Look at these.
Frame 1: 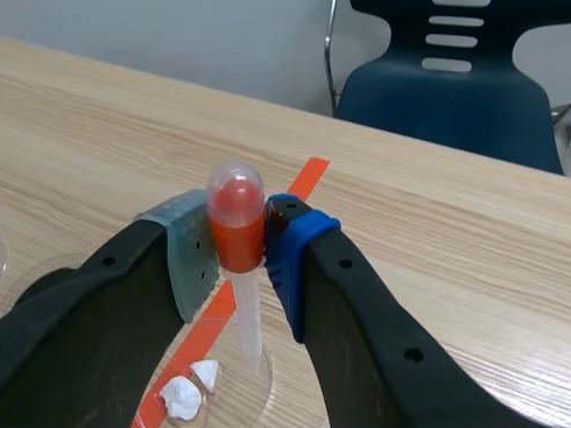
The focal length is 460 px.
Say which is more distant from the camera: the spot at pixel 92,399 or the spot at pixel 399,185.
spot at pixel 399,185
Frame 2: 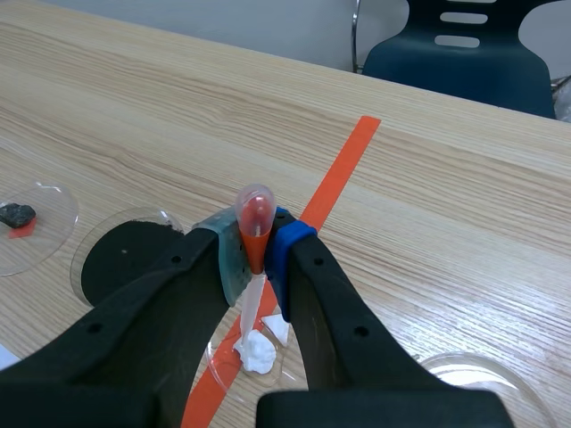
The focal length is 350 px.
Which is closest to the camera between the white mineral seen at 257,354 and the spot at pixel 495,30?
white mineral seen at 257,354
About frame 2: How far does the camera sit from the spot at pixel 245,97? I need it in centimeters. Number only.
37.9
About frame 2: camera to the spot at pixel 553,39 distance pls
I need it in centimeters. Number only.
91.6
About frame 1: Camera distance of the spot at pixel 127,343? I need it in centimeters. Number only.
8.5
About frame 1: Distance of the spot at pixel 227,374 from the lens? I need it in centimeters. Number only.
30.5
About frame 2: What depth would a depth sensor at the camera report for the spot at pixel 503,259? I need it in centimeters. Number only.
25.1
